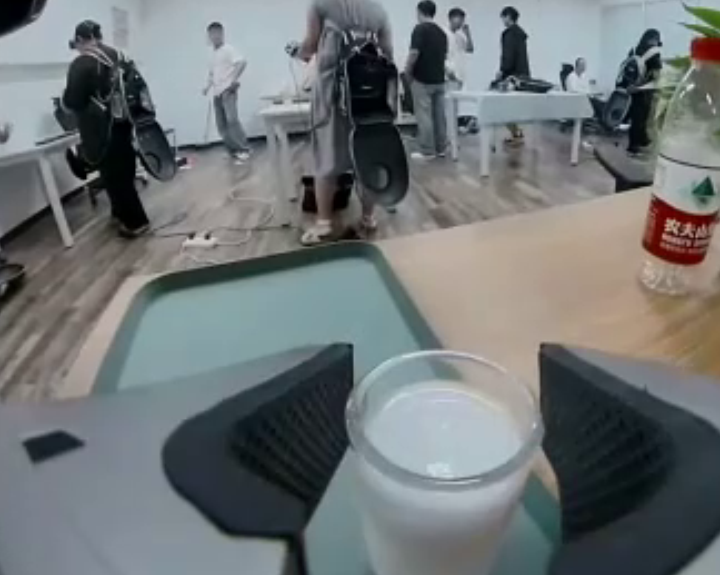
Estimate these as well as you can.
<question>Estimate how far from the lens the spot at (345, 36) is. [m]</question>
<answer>1.480 meters.</answer>
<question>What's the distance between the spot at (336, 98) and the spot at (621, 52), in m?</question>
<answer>5.972 meters.</answer>
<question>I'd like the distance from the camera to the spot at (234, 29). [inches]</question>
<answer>165.3 inches.</answer>
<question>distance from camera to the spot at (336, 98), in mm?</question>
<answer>1667 millimeters.</answer>
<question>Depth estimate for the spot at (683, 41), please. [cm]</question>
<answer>256.7 centimeters.</answer>
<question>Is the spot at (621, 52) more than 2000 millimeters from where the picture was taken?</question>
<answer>Yes.</answer>
